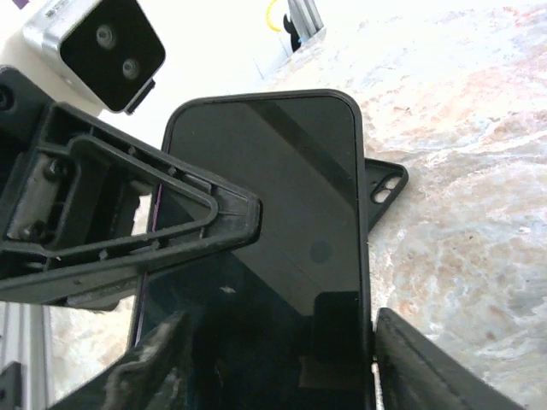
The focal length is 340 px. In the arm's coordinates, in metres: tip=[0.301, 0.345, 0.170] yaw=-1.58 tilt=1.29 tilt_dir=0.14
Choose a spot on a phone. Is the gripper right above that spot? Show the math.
Phone: pixel (257, 301)
Going straight down, the gripper lands at: (285, 329)
Error right in the picture ≈ -0.007 m
Error up in the picture ≈ 0.008 m
Picture right, in the arm's axes = (cos(yaw), sin(yaw)) = (cos(-1.58), sin(-1.58)) = (-0.009, -1.000)
Picture up, in the arm's axes = (-sin(yaw), cos(yaw)) = (1.000, -0.009)
Move = error right × picture right + error up × picture up = -0.007 × (-0.009, -1.000) + 0.008 × (1.000, -0.009) = (0.008, 0.007) m
Target = tip + move = (0.301, 0.345) + (0.008, 0.007) = (0.309, 0.352) m
Distance to move = √(0.008² + 0.007²) = 0.011 m
Lined up (within 0.02 m)? 0.011 < 0.02, so yes
